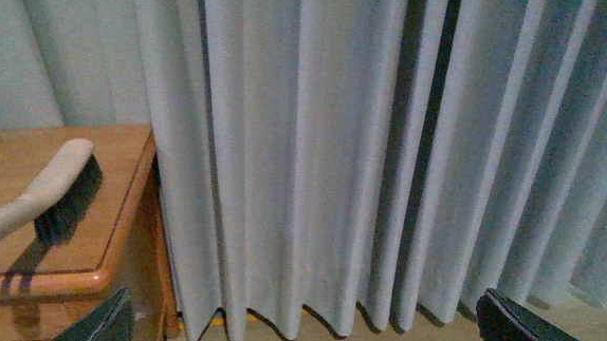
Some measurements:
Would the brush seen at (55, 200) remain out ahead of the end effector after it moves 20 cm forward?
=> yep
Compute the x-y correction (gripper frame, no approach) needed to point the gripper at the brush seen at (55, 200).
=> 22.3 cm to the left and 13.3 cm down
